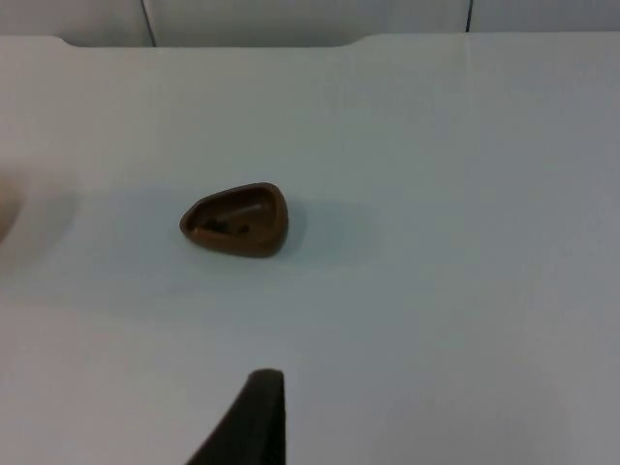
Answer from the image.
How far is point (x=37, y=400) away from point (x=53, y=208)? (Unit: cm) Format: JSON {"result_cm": 20}
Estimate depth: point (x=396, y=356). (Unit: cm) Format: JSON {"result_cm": 43}
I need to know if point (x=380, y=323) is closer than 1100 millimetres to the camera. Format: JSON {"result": true}
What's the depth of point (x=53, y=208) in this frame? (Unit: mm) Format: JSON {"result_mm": 563}
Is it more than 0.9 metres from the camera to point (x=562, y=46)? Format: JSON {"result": false}
